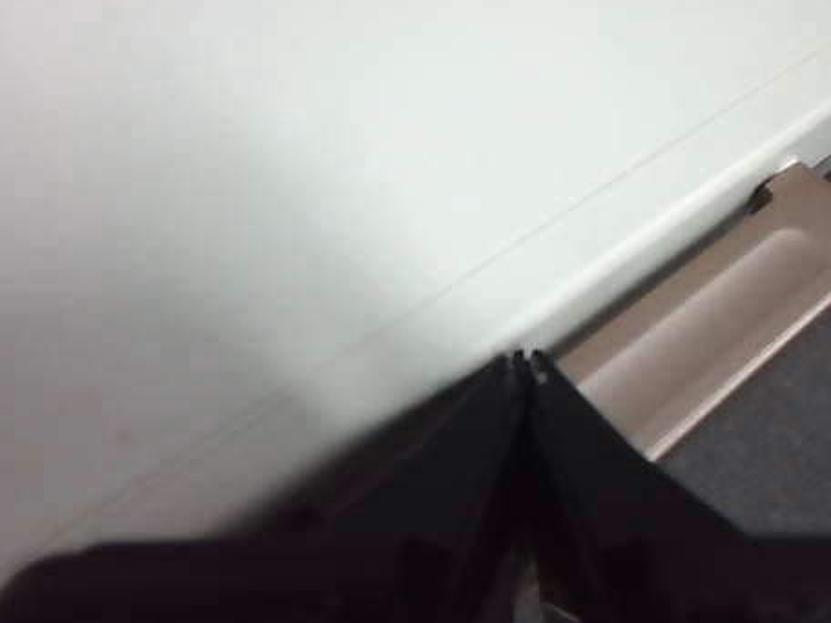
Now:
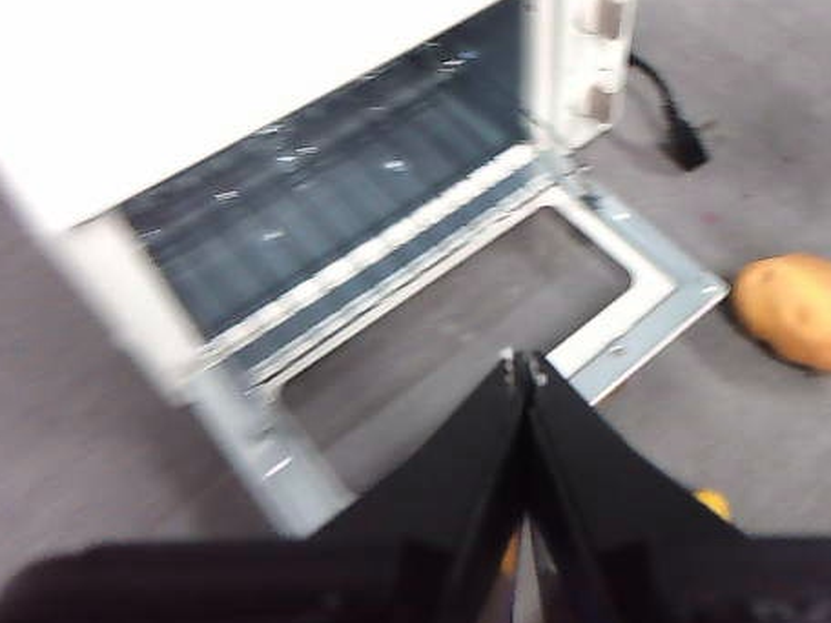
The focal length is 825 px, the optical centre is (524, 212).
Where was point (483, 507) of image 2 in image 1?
on the gripper
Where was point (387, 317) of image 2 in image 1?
hidden
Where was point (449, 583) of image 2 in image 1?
on the gripper
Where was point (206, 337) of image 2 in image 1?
out of view
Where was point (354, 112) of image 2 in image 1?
hidden
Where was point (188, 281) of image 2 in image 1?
hidden
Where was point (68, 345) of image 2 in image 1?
out of view
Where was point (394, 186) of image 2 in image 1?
hidden
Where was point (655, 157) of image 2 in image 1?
out of view
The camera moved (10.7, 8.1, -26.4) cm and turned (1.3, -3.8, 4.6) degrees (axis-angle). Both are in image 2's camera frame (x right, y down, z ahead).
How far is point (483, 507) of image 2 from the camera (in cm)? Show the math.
Same point in image 1: it moves with the camera, so can't triangulate
Depth by eye: about 8.6 cm
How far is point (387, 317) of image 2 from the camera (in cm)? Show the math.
Same point in image 1: hidden, so can't triangulate
Depth by eye: about 55.8 cm
